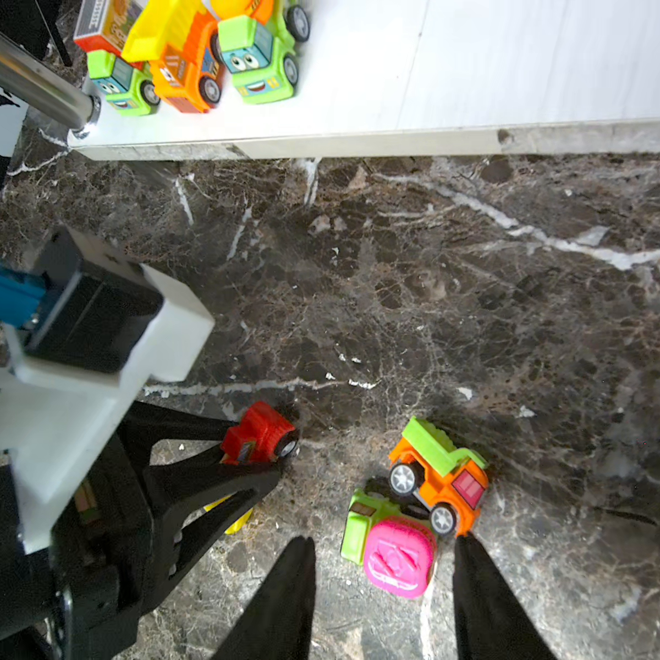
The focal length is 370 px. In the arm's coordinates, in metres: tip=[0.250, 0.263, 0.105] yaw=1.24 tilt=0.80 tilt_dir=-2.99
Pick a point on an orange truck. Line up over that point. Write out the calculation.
Orange truck: at (439, 480)
Going straight down, the gripper lands at: (449, 504)
Gap right in the picture ≈ -0.005 m
Gap up in the picture ≈ 0.008 m
Picture right, in the arm's axes = (cos(yaw), sin(yaw)) = (cos(1.24), sin(1.24)) = (0.325, 0.946)
Picture up, in the arm's axes = (-sin(yaw), cos(yaw)) = (-0.946, 0.325)
Move = gap right × picture right + gap up × picture up = -0.005 × (0.325, 0.946) + 0.008 × (-0.946, 0.325) = (-0.009, -0.002) m
Target = tip + move = (0.250, 0.263) + (-0.009, -0.002) = (0.241, 0.261) m
Length of the move = √((-0.009)² + (-0.002)²) = 0.009 m
Already lined up (within 0.02 m)? 0.009 < 0.02, so yes
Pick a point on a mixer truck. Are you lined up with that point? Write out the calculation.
Mixer truck: at (398, 557)
Going straight down, the gripper lands at: (449, 504)
Gap right in the picture ≈ -0.021 m
Gap up in the picture ≈ -0.020 m
Picture right, in the arm's axes = (cos(yaw), sin(yaw)) = (cos(1.24), sin(1.24)) = (0.325, 0.946)
Picture up, in the arm's axes = (-sin(yaw), cos(yaw)) = (-0.946, 0.325)
Move = gap right × picture right + gap up × picture up = -0.021 × (0.325, 0.946) + (-0.020) × (-0.946, 0.325) = (0.012, -0.026) m
Target = tip + move = (0.250, 0.263) + (0.012, -0.026) = (0.262, 0.237) m
Length of the move = √(0.012² + (-0.026)²) = 0.029 m
Lined up (within 0.02 m)? 0.029 ≥ 0.02, so no
